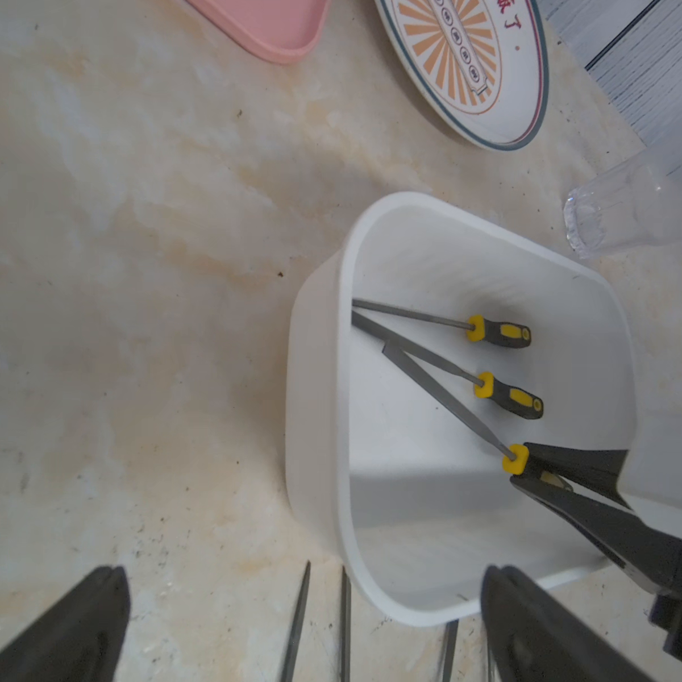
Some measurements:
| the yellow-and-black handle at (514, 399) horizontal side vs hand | Right |
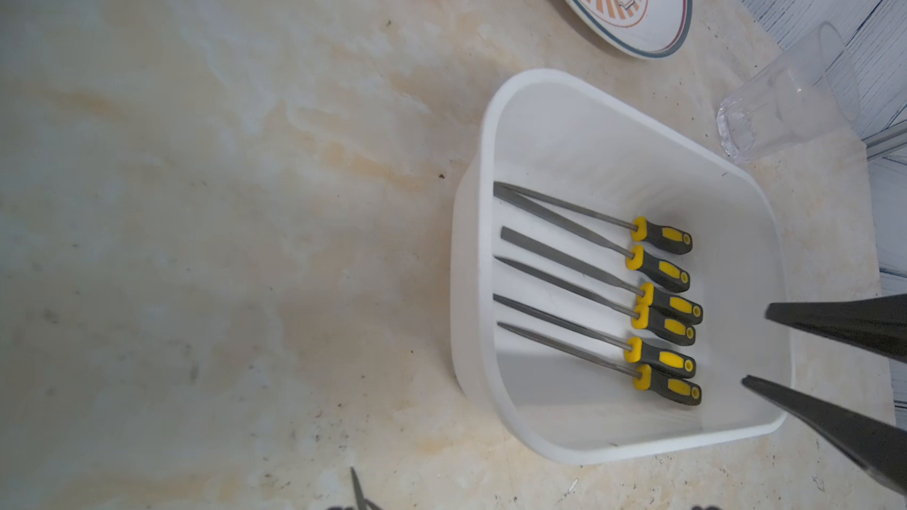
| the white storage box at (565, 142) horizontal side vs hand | Right |
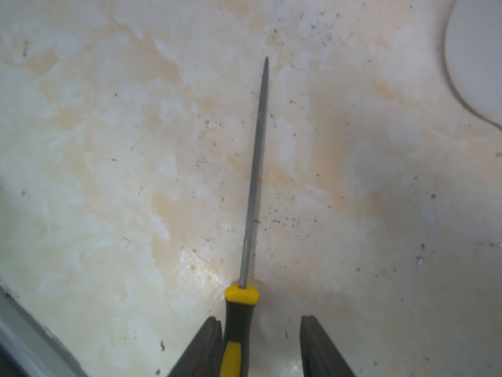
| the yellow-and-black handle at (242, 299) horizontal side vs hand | Left |
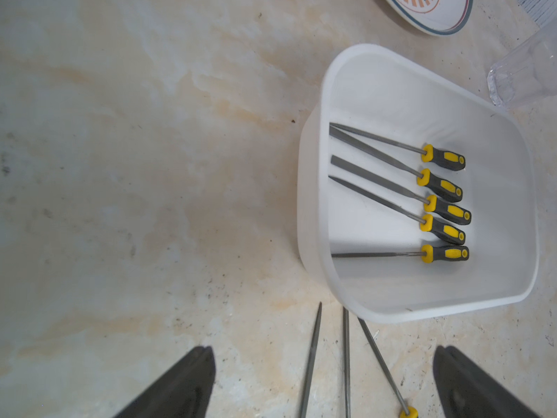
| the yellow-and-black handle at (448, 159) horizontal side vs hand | Right |
